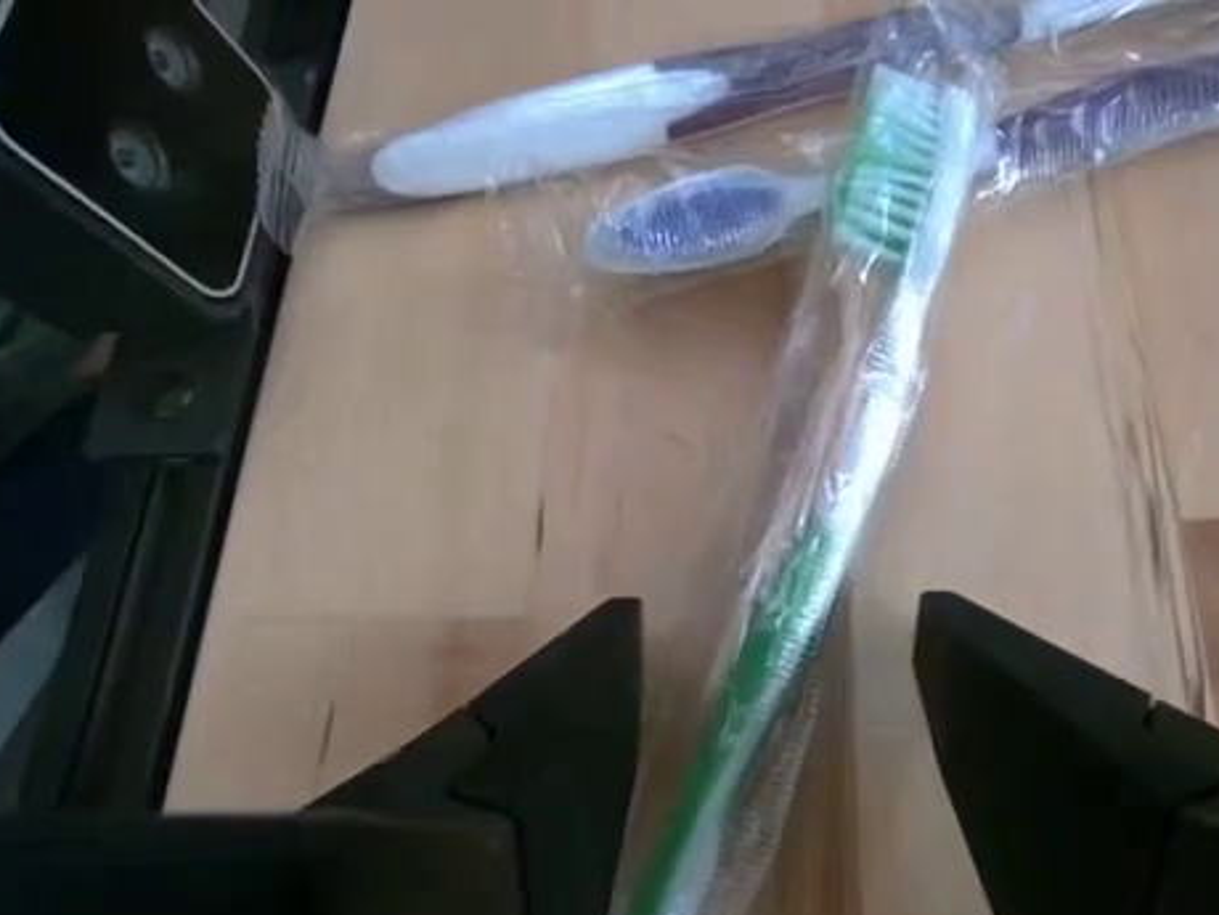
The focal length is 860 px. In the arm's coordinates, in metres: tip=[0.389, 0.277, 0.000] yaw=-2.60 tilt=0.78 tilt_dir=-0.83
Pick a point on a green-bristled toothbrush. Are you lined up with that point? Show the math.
Green-bristled toothbrush: at (828, 473)
Going straight down, the gripper lands at: (796, 621)
Gap right in the picture ~ 0.005 m
Gap up in the picture ~ 0.019 m
Picture right, in the arm's axes = (cos(yaw), sin(yaw)) = (cos(-2.60), sin(-2.60)) = (-0.857, -0.516)
Picture up, in the arm's axes = (-sin(yaw), cos(yaw)) = (0.516, -0.857)
Move = gap right * picture right + gap up * picture up = 0.005 * (-0.857, -0.516) + 0.019 * (0.516, -0.857) = (0.006, -0.019) m
Goal = tip + move = (0.389, 0.277) + (0.006, -0.019) = (0.395, 0.258) m
Distance to move = sqrt(0.006**2 + (-0.019)**2) = 0.01992 m
Lined up (within 0.02 m)? 0.01992 < 0.02, so yes
